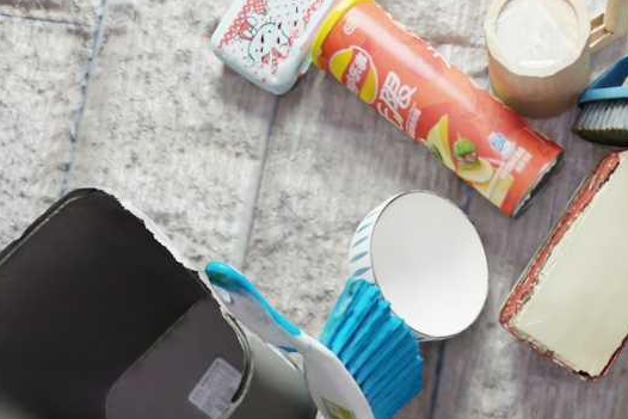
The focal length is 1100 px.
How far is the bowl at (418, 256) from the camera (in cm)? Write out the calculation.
Endpoints: (369, 212), (480, 313)
Physical size ≈ 11.7 cm
Size in pixels = √((480 − 369)² + (313 − 212)²) = 150 px
Distance from the camera = focal length × physical size / size in pixels = 1100 × 11.7 / 150 = 85.8 cm
